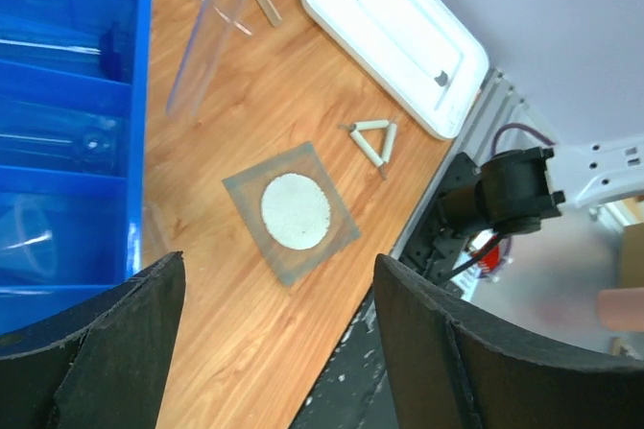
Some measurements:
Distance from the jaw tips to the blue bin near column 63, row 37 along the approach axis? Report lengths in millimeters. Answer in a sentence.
Along the gripper's pointing direction, the blue bin near column 63, row 37 lies ahead of the fingertips by 277 millimeters.
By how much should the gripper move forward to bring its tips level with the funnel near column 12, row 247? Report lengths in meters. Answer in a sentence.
Depth-wise, along the approach, the funnel near column 12, row 247 lies in front of the fingers by 0.084 meters.
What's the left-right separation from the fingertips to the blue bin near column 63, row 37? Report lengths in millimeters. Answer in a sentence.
The left-right offset of the blue bin near column 63, row 37 with respect to the end effector is 197 millimeters left.
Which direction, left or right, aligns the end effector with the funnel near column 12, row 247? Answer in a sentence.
To reach the funnel near column 12, row 247, the hand has to go left.
